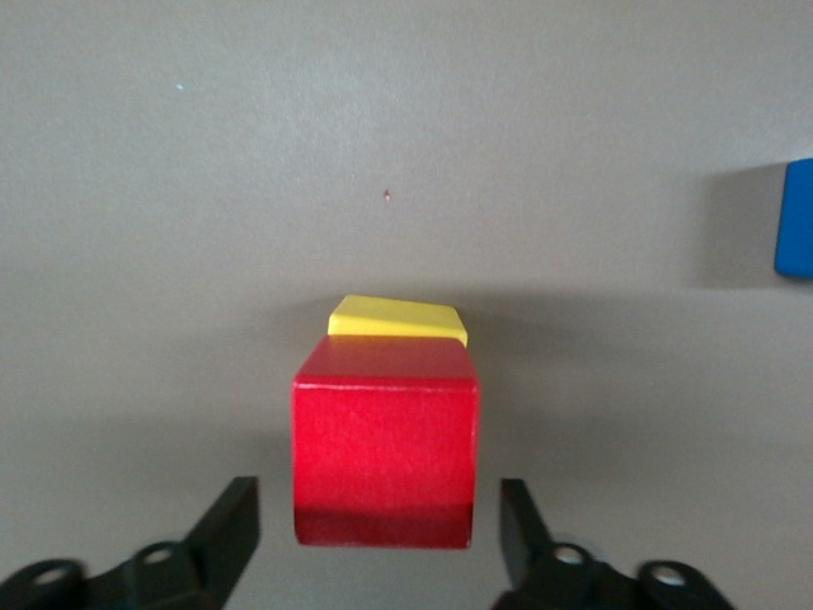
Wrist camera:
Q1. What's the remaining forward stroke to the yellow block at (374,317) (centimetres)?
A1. around 2.9 centimetres

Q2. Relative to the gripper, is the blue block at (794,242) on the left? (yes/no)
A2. no

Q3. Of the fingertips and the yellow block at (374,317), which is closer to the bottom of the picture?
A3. the fingertips

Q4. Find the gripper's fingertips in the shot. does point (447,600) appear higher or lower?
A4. lower

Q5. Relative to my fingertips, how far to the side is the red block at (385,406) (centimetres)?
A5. right by 0.4 centimetres

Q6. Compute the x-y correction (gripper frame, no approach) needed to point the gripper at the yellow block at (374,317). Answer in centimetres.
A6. left by 0.4 centimetres, up by 5.7 centimetres

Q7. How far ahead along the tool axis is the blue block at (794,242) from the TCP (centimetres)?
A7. around 5.0 centimetres

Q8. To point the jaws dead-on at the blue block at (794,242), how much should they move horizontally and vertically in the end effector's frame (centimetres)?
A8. right by 17.3 centimetres, up by 8.7 centimetres

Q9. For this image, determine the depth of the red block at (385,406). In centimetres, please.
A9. around 13.1 centimetres

